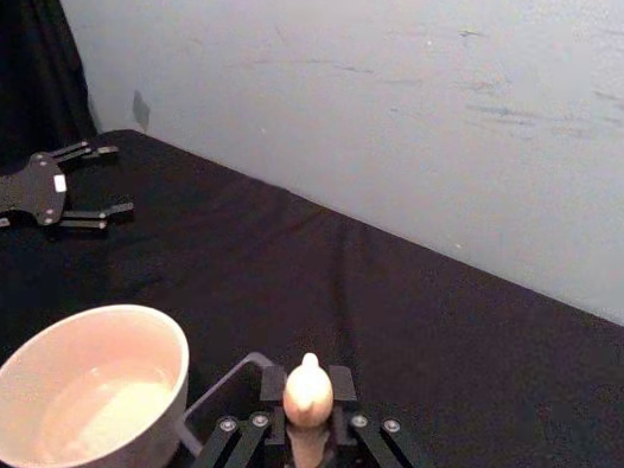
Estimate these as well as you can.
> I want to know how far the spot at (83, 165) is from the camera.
0.432 meters
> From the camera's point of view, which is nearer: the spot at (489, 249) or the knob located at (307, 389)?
The knob located at (307, 389)
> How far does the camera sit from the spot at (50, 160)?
0.408 meters
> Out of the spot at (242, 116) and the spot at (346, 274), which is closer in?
The spot at (346, 274)
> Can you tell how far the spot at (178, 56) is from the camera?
0.676 meters
